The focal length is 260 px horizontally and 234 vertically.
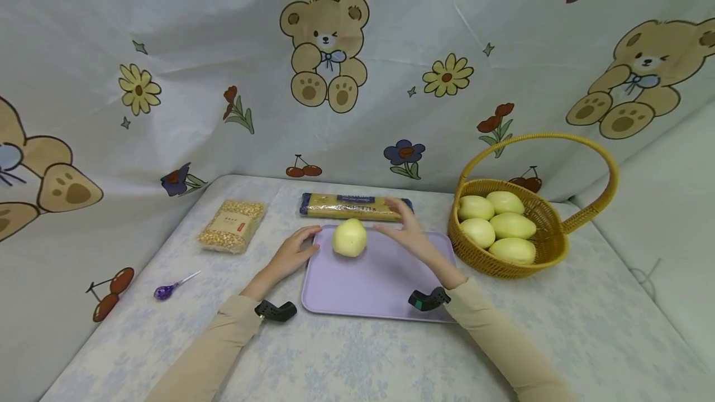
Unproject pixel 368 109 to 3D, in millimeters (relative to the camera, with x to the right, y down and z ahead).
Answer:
(30, -218, 561)

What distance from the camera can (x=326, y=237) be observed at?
0.586 meters

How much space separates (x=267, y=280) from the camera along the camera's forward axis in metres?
0.468

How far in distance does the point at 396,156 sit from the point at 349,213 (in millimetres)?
197

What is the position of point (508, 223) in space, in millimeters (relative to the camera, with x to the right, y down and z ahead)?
(333, 54, 566)

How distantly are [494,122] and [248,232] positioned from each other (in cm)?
60.3

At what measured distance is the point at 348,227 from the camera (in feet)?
1.708

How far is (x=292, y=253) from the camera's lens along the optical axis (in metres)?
0.509

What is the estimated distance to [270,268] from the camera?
0.486 meters

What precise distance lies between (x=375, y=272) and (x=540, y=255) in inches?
14.32

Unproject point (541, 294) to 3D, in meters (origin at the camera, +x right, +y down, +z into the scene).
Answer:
(0.364, 0.203, 0.512)

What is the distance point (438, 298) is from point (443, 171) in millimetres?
392

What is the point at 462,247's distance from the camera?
540 mm

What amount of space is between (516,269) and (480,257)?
0.062 m

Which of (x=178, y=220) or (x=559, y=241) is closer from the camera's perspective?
(x=559, y=241)

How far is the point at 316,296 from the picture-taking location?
0.484 m

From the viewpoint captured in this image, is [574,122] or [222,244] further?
[574,122]

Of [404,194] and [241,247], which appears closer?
[241,247]

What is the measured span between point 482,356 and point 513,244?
0.233m

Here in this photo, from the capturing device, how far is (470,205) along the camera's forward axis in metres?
0.598

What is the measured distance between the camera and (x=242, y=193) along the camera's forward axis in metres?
0.696
